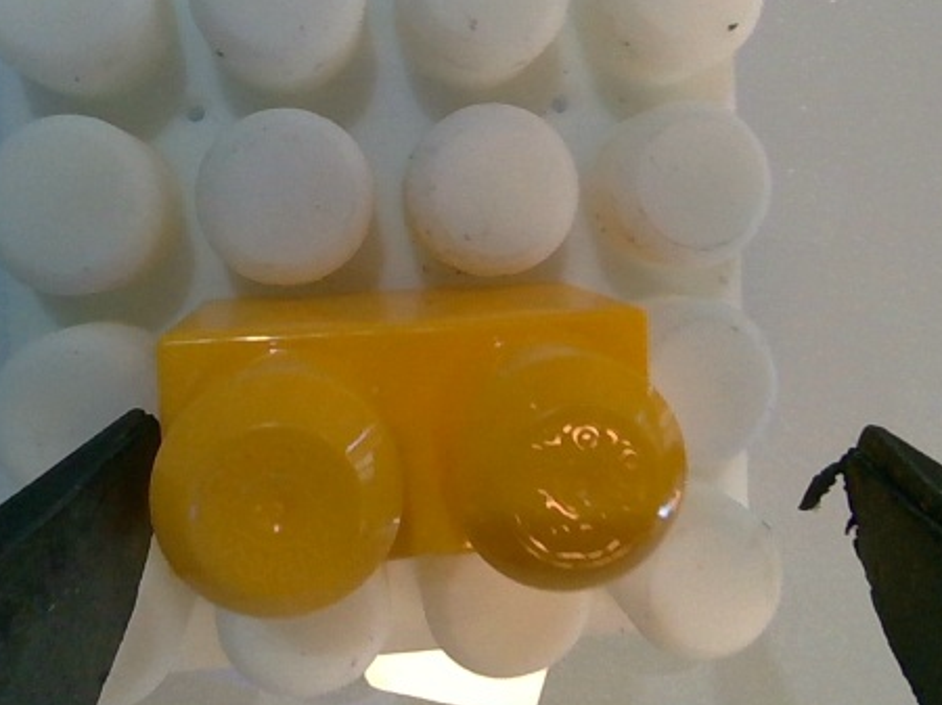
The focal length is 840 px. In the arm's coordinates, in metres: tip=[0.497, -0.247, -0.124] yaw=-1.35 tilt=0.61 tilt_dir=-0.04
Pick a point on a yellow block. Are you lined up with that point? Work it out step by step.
Yellow block: at (348, 431)
Going straight down, the gripper lands at: (500, 446)
Offset right in the image ≈ -0.020 m
Offset up in the image ≈ 0.003 m
Image right, in the arm's axes = (cos(yaw), sin(yaw)) = (cos(-1.35), sin(-1.35)) = (0.219, -0.976)
Image up, in the arm's axes = (-sin(yaw), cos(yaw)) = (0.976, 0.219)
Move = offset right × image right + offset up × image up = -0.020 × (0.219, -0.976) + 0.003 × (0.976, 0.219) = (-0.001, 0.020) m
Target = tip + move = (0.497, -0.247) + (-0.001, 0.020) = (0.496, -0.227) m
Length of the move = √((-0.001)² + 0.020²) = 0.02002 m
Lined up (within 0.02 m)? 0.02002 ≥ 0.02, so no
